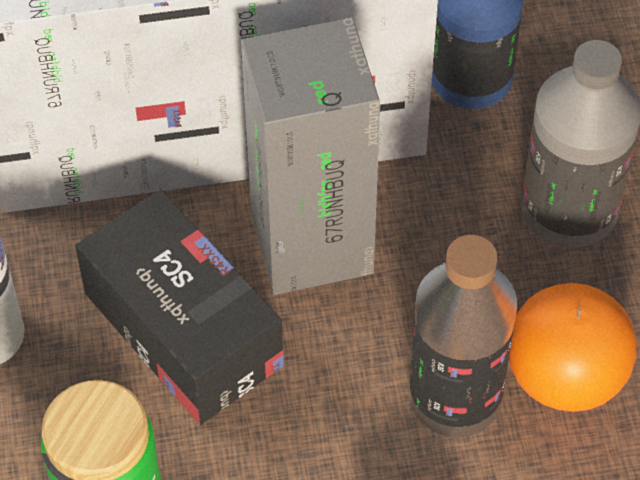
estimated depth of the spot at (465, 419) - 1.28 m.
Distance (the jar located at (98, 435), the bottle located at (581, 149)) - 0.37 m.
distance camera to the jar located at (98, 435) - 1.16 m.
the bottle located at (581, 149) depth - 1.28 m.
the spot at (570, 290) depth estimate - 1.28 m.
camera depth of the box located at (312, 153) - 1.22 m.
